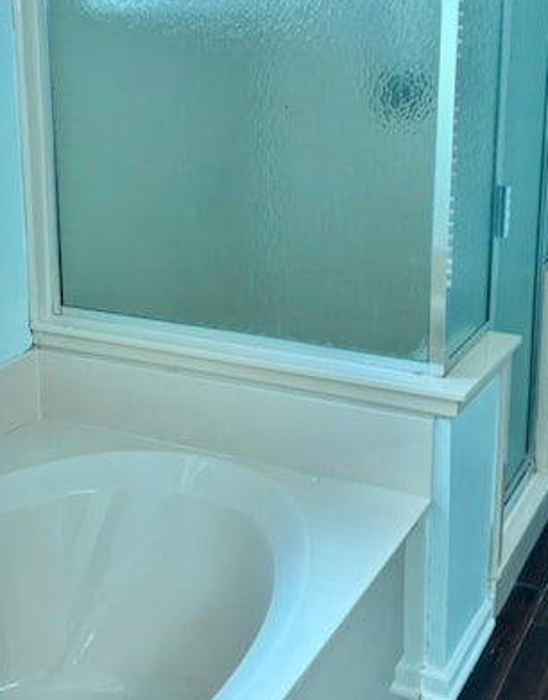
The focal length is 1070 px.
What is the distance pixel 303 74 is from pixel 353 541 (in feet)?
3.20

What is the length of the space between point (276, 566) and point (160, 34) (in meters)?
1.19

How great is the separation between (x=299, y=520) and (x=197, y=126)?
916 millimetres

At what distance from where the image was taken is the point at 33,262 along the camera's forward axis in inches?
99.3

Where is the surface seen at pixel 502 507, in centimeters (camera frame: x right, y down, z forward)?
(55, 37, 265)

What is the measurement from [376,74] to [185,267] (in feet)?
2.18

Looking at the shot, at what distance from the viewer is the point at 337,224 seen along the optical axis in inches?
92.3

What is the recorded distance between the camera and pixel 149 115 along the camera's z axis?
2.45 meters

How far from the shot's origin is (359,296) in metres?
2.35

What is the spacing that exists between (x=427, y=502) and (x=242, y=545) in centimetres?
39

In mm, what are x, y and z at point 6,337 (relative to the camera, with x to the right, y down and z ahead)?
(-624, -30, 2491)

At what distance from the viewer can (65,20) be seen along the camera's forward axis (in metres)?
2.39

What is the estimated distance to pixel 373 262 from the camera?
2.32 metres

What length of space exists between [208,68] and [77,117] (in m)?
0.33

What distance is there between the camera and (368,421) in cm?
227

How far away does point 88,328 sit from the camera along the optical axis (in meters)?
2.55

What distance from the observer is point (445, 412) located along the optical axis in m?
2.18

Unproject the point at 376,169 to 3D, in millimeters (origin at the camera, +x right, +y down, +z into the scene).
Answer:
(217, -382, 2249)

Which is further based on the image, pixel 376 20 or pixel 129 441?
pixel 129 441

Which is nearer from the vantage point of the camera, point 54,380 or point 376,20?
point 376,20
